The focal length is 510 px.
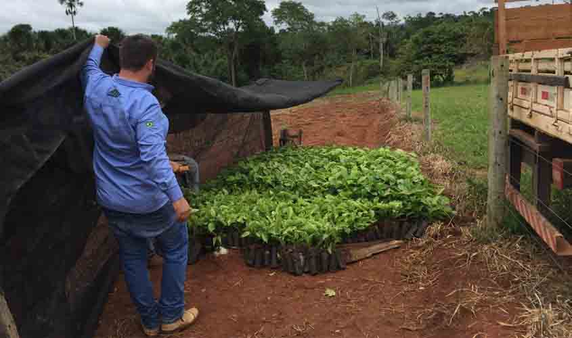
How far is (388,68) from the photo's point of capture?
5097cm

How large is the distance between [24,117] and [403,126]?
1053 cm

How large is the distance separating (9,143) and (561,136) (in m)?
3.58

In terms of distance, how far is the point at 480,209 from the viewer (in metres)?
5.61

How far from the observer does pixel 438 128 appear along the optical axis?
12516 mm

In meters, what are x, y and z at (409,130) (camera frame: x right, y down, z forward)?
(2.86, -0.88, 11.69)

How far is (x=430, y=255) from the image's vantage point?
4.86 m

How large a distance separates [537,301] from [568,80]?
5.26 ft

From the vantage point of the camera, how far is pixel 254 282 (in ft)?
15.3

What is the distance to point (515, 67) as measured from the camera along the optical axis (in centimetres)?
499

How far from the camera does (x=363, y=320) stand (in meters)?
3.99

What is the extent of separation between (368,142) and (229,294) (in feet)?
30.5

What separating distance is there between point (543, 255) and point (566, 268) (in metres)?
0.24

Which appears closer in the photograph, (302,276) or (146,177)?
(146,177)

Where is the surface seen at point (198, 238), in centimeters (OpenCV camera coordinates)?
(-90, 72, 522)

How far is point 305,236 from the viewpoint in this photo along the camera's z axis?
190 inches

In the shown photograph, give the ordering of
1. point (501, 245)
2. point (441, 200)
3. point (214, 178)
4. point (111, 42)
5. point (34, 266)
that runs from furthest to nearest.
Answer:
point (214, 178), point (441, 200), point (501, 245), point (111, 42), point (34, 266)

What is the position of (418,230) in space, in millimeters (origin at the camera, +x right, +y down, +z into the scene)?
(1386, 643, 5309)

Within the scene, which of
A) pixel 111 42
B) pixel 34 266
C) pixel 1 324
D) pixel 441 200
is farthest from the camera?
pixel 441 200

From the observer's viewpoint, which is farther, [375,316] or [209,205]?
[209,205]

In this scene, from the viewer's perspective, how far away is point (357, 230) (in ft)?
17.0

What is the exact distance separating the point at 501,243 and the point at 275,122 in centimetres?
1559
